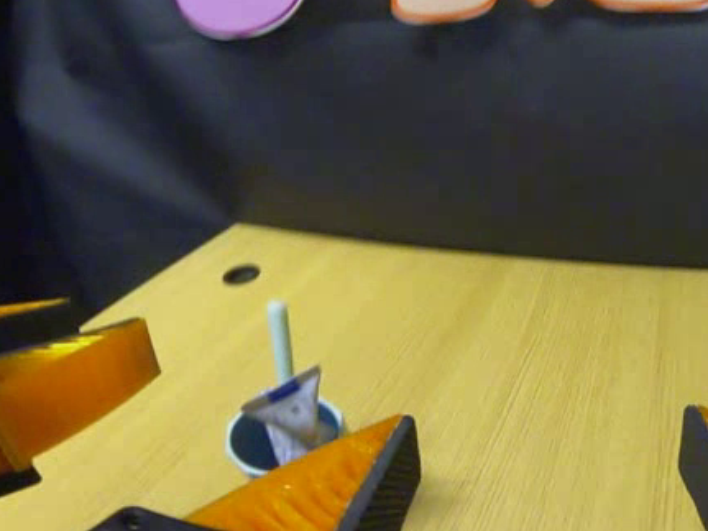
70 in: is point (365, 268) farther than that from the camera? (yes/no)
no
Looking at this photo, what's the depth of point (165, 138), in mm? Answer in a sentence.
The camera sees point (165, 138) at a depth of 792 mm.
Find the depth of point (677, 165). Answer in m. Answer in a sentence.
Point (677, 165) sits 0.501 m from the camera.
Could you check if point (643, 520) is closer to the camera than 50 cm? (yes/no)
yes
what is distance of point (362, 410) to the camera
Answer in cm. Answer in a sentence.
The distance between the lens and point (362, 410) is 57.0 cm.
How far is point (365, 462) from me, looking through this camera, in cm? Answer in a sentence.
Along the camera's viewing axis, point (365, 462) is 13.0 cm out.
